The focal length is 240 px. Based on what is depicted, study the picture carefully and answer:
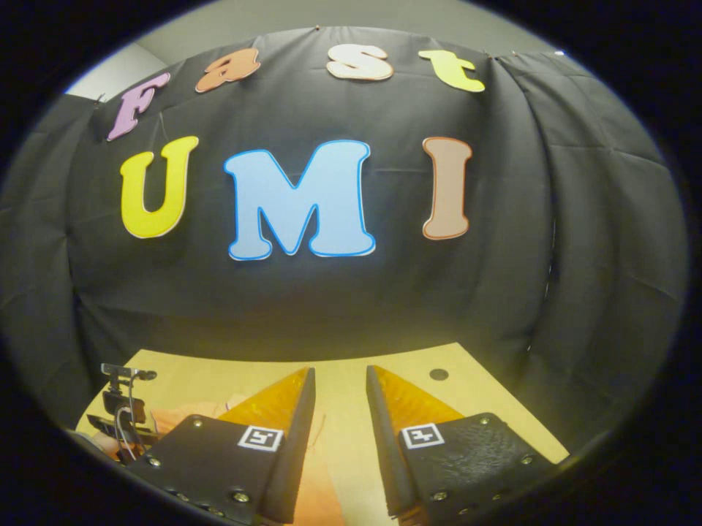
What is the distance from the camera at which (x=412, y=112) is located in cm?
52.0

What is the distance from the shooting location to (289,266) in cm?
56.0

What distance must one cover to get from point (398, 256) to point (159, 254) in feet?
2.21

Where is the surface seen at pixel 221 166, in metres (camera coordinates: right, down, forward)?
(-0.340, -0.298, 0.505)

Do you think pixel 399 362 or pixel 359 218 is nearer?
pixel 359 218

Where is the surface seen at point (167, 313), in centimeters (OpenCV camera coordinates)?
(-55.1, 16.8, 53.1)

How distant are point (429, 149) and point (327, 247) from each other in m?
0.41

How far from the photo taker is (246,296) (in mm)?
562

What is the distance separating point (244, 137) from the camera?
19.66 inches

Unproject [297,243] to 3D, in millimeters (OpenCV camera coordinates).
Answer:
(-128, -53, 547)

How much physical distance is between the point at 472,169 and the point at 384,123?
0.954 ft

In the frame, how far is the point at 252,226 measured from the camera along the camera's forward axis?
534 millimetres

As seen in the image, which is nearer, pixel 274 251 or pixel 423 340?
pixel 274 251

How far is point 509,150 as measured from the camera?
543 millimetres

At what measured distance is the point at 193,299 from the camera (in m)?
0.54

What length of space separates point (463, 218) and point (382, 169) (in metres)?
0.27

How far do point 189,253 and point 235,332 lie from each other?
284mm

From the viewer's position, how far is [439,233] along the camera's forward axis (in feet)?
1.93

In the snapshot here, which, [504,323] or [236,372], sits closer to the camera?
[236,372]

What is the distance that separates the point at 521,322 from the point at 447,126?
28.06 inches

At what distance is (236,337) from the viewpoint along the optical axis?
0.58m
